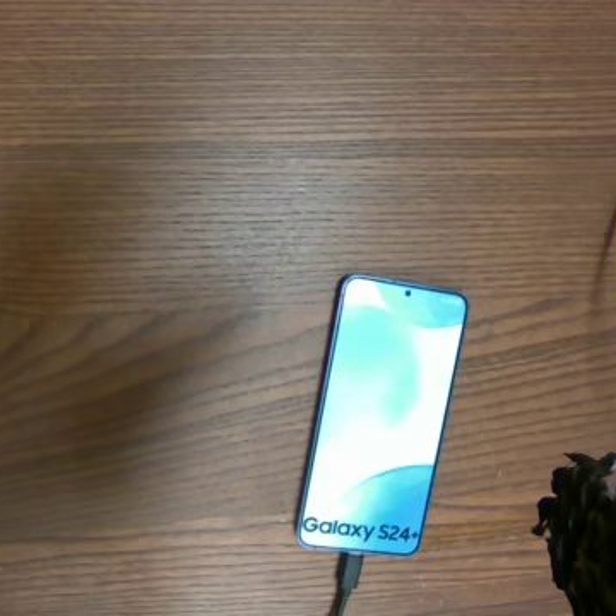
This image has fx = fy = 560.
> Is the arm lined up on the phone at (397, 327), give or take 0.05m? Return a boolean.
False
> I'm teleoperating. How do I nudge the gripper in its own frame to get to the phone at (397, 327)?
0.083m right, 0.074m down, 0.204m forward
